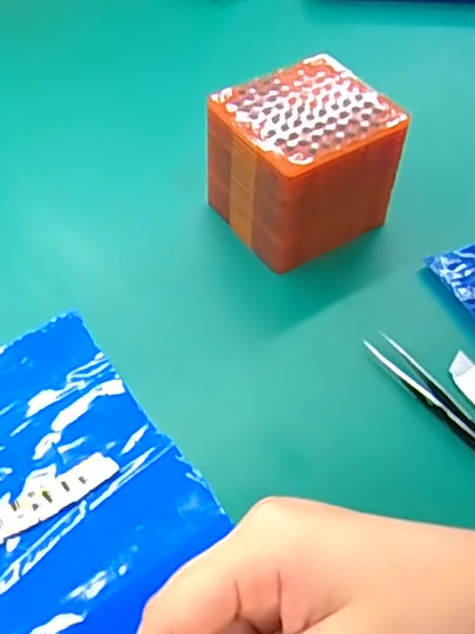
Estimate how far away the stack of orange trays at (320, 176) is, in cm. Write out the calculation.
Endpoints: (310, 57), (310, 260)
True size ≈ 12.6 cm
Size in the image = 260 - 57 = 203 px
Focal length ≈ 690 px
Depth = focal length · true size / size in the image = 690 · 12.6 / 203 = 42.8 cm
